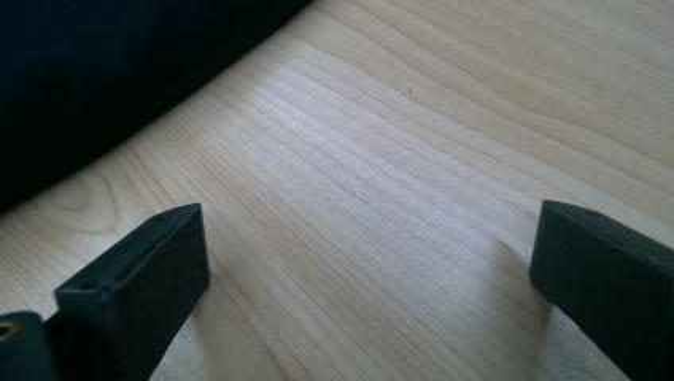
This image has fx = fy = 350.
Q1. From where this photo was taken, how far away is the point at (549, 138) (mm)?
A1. Looks like 118 millimetres.

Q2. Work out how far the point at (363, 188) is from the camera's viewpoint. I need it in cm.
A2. That's 11.0 centimetres.

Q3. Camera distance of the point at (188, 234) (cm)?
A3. Around 7.5 centimetres.

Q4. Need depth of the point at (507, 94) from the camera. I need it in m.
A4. Roughly 0.127 metres.

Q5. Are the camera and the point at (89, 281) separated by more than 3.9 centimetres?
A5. Yes.

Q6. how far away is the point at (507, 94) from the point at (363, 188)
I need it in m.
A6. Straight line: 0.067 metres.

